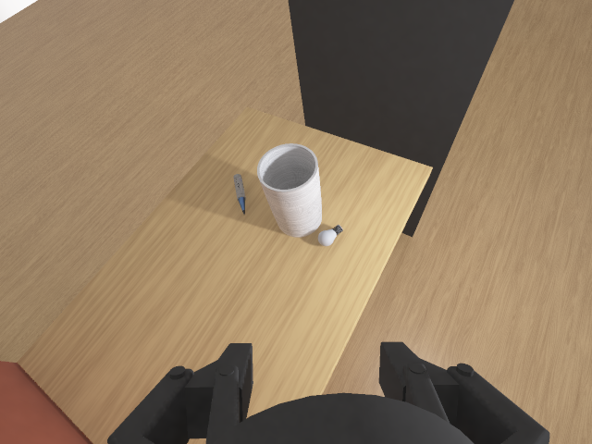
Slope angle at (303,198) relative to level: 90 deg
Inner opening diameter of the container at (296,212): 4 inches
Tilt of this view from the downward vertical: 31 deg
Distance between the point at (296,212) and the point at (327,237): 3 inches
